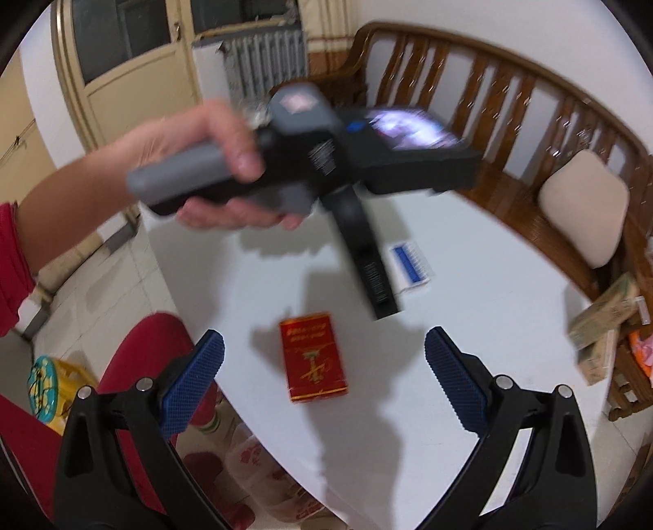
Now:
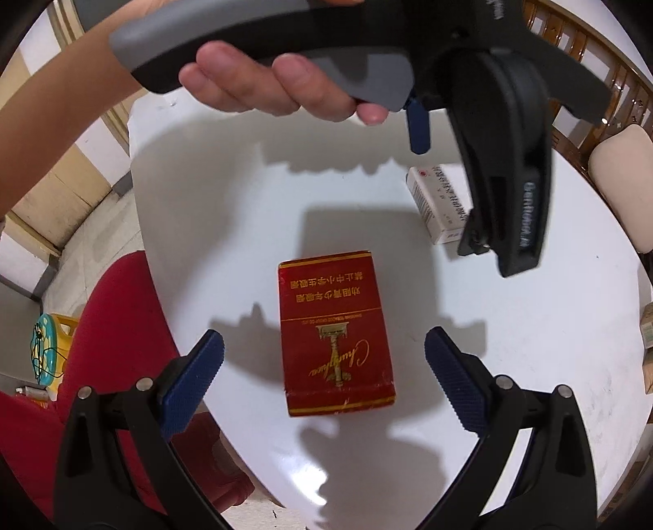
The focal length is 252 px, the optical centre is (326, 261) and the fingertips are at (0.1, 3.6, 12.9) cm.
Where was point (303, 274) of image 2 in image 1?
[294, 326]
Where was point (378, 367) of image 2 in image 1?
[336, 372]
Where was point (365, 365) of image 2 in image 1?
[330, 371]
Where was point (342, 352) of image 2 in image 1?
[317, 365]
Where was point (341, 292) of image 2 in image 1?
[314, 335]
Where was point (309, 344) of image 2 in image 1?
[299, 362]
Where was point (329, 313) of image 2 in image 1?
[309, 346]
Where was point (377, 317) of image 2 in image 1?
[333, 347]
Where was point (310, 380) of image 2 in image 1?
[301, 381]
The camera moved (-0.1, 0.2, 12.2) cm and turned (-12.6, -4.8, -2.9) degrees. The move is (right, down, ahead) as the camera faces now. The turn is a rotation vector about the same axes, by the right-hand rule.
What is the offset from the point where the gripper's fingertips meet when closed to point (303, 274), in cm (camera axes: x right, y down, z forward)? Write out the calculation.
Match in image 1: (294, 326)
Lens distortion: too large to triangulate
Depth: about 13.9 cm
Right of the camera = (x - centre x) * depth / focal length = (303 - 326) * 13.9 / 252 = -1.3 cm
Down from the camera = (y - centre y) * depth / focal length = (274 - 261) * 13.9 / 252 = 0.7 cm
Offset = (right, down, depth) - fingertips = (-1.3, 0.7, 13.9) - (0.1, 3.6, 12.9) = (-1.4, -2.9, 1.0) cm
Between the fingers? no
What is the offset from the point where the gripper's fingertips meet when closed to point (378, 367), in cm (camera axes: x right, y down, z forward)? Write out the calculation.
Match in image 1: (336, 372)
Lens distortion: too large to triangulate
Depth: about 11.5 cm
Right of the camera: about 2.6 cm
Down from the camera: about 5.2 cm
Offset = (right, down, depth) - fingertips = (2.6, 5.2, 11.5) - (0.1, 3.6, 12.9) = (2.5, 1.6, -1.4) cm
Between the fingers? maybe
